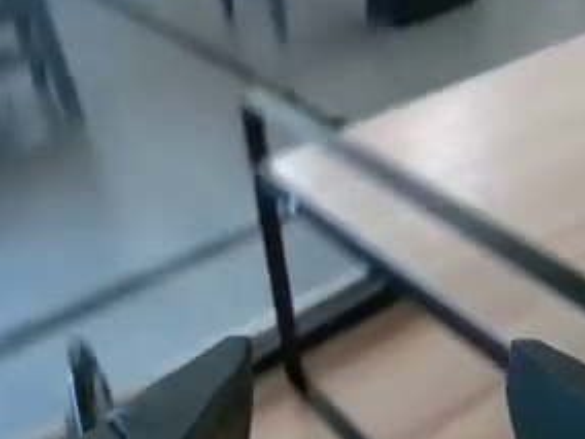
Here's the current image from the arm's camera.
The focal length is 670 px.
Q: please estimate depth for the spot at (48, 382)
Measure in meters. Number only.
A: 1.62
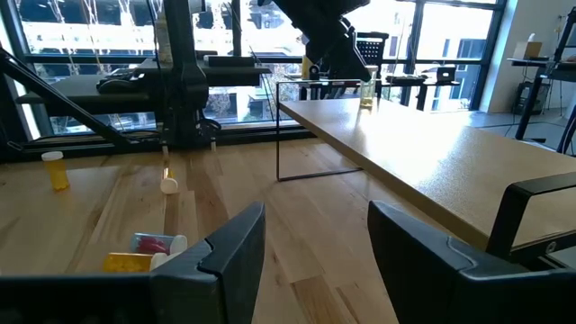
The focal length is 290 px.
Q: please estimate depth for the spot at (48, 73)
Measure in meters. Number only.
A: 2.79
